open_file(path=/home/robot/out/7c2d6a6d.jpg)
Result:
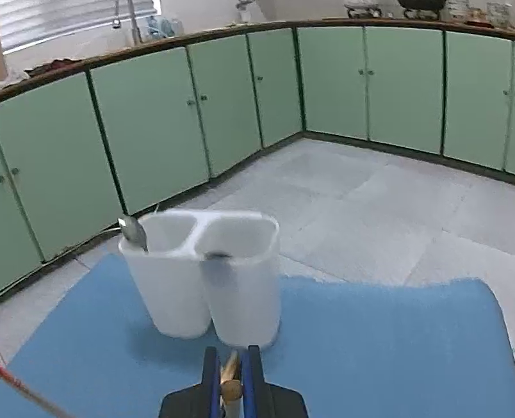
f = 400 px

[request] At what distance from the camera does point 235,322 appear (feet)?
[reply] 1.2 feet
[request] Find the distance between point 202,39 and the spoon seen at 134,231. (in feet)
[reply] 5.3 feet
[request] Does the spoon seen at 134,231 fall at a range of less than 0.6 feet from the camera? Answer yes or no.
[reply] no
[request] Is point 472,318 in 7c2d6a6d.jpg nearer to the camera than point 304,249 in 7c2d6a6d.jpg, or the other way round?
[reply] point 472,318 in 7c2d6a6d.jpg
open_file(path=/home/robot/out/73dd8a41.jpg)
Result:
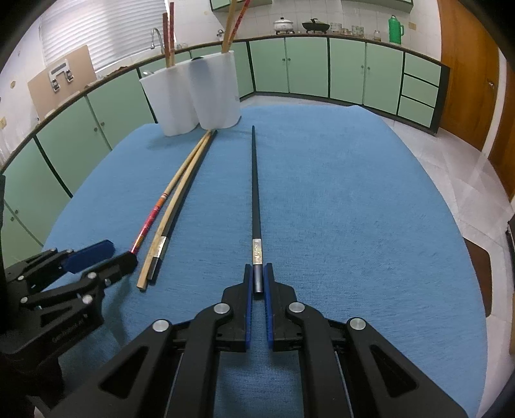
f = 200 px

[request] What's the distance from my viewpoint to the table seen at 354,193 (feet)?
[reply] 0.5 feet
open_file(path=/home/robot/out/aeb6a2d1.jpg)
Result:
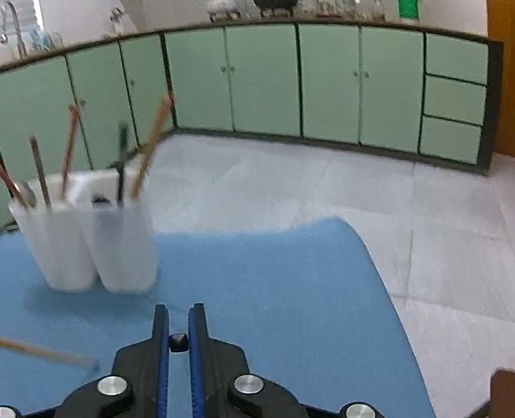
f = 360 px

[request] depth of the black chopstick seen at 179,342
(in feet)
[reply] 0.4 feet
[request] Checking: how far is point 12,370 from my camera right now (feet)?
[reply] 0.9 feet
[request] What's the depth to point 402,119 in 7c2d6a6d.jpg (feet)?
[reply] 6.8 feet
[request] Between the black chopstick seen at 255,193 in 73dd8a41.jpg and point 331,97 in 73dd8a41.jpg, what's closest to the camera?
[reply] the black chopstick seen at 255,193 in 73dd8a41.jpg
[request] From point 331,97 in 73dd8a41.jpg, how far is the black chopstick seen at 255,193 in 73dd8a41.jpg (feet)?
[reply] 6.8 feet
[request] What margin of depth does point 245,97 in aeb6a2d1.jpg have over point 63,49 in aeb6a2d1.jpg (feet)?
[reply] 2.5 feet
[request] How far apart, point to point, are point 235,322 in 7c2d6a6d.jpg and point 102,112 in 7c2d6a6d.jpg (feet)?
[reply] 4.5 feet
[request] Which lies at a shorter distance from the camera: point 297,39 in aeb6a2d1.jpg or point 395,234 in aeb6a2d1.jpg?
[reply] point 395,234 in aeb6a2d1.jpg
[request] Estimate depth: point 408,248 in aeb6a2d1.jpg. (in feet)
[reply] 4.2 feet
